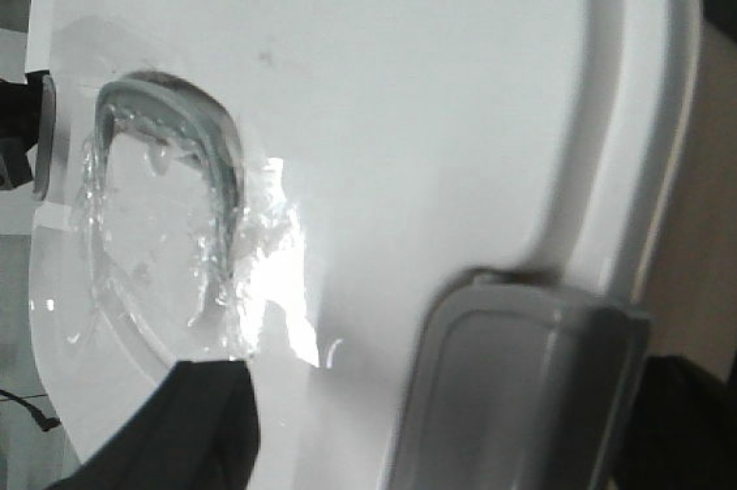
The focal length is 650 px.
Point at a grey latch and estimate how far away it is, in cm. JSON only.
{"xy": [515, 421], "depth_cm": 9.6}
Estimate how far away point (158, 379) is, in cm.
20.8
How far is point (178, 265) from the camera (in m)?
0.197
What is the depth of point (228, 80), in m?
0.177
